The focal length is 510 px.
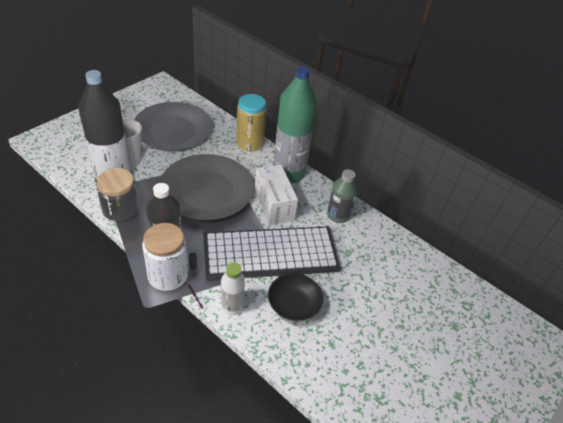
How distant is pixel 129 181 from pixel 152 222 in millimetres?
151

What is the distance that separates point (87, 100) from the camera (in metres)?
1.088

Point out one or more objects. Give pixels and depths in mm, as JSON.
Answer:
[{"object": "jar", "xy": [251, 122], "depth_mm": 1350}, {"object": "bottle", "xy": [342, 197], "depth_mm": 1210}, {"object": "plate", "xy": [208, 186], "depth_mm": 1312}]

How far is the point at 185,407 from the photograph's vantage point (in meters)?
1.588

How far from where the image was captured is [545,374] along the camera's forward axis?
1.038 meters

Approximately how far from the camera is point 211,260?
113.5 centimetres

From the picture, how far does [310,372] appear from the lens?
3.264ft

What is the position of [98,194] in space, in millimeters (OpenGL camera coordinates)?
(-411, 39, -1157)

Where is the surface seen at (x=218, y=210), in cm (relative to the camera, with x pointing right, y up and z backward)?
(-15.3, 0.3, -125.3)

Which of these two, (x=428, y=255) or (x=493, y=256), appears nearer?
(x=428, y=255)

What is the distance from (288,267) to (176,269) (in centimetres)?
24.8

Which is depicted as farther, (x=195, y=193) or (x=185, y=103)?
(x=185, y=103)

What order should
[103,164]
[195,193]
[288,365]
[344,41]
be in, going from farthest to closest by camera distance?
[344,41] → [195,193] → [103,164] → [288,365]

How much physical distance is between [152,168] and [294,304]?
539 mm

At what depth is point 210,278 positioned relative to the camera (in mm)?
1110

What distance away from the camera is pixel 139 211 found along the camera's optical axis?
1238 mm

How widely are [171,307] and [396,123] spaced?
102.3cm

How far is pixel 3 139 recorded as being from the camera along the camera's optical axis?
234.5cm
